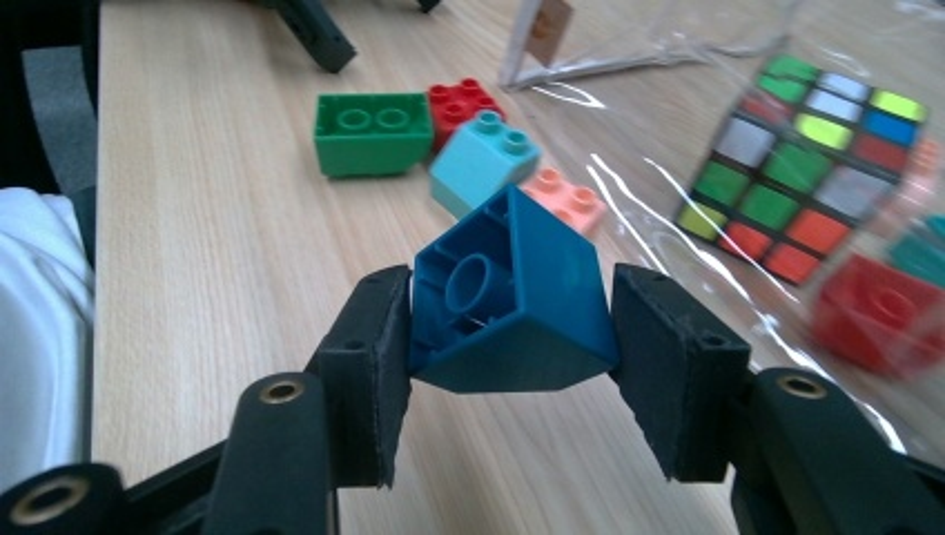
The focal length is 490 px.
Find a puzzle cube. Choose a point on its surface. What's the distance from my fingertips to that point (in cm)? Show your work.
Where the fingertips would meet: at (510, 296), depth ~ 11.2 cm
Puzzle cube: at (807, 168), depth ~ 16.1 cm
Forward = object depth - fingertip depth = 16.1 - 11.2 = 4.9 cm
Right of the fingertips ~ 10.4 cm
Down from the fingertips ~ -4.0 cm
Total distance = sqrt(forward**2 + right**2 + down**2) = sqrt(4.9**2 + 10.4**2 + (-4.0)**2) = 12.2 cm
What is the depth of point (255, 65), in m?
0.27
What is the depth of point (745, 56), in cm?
31.1
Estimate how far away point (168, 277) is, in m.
0.18
